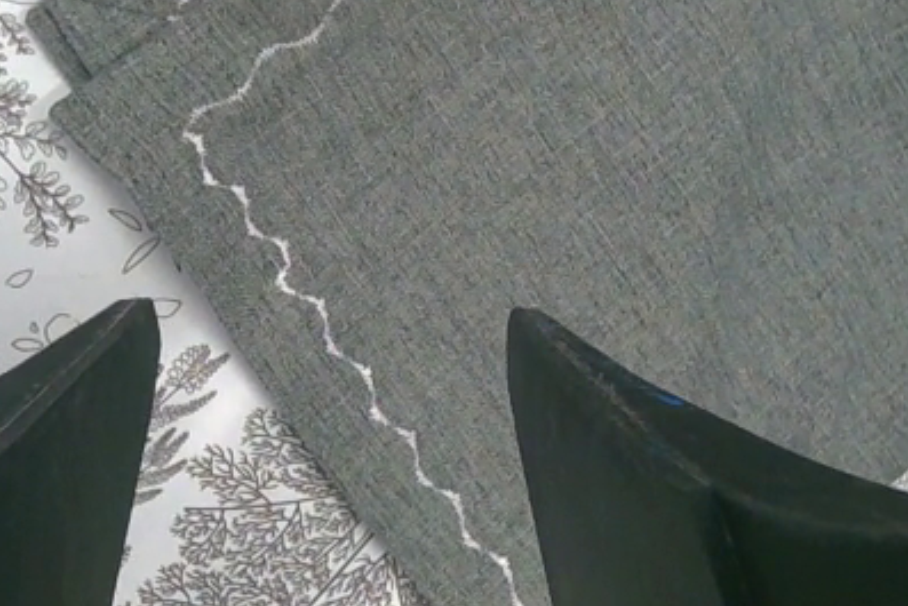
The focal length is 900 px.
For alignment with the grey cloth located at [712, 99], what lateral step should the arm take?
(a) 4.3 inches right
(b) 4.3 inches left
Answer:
(a) 4.3 inches right
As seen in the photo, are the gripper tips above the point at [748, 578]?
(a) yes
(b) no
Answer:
(a) yes
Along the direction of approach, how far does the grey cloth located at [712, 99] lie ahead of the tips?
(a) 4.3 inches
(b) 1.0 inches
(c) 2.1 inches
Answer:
(a) 4.3 inches
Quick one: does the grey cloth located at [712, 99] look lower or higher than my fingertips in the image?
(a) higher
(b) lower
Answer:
(a) higher
